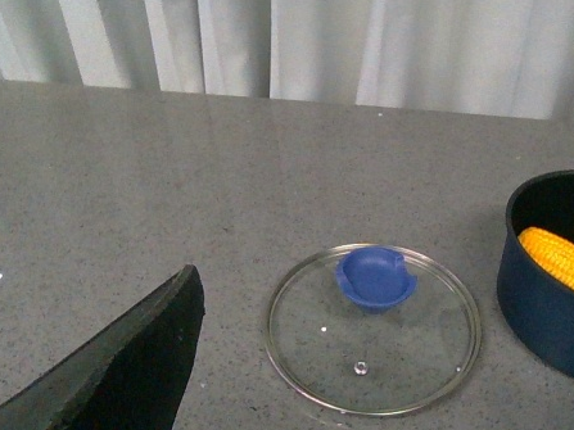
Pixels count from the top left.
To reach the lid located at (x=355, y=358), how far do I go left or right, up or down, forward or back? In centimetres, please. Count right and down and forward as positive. (-0.9, 23.1, 18.1)
